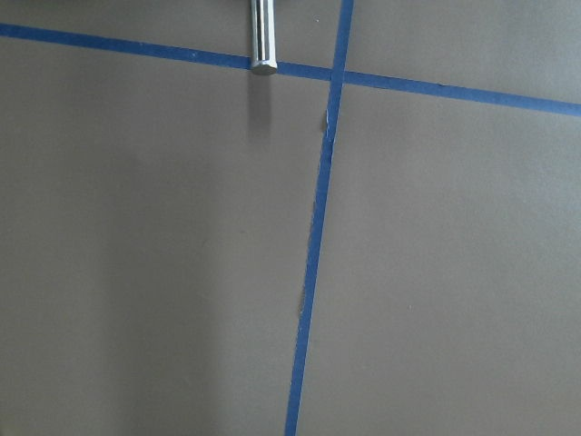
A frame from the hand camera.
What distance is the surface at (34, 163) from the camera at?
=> About 33.9 cm
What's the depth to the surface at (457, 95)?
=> About 35.5 cm
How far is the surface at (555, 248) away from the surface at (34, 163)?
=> About 44.7 cm
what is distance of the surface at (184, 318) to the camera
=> About 35.5 cm
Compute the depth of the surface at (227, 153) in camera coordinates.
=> About 34.8 cm
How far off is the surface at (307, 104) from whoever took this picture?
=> About 34.9 cm
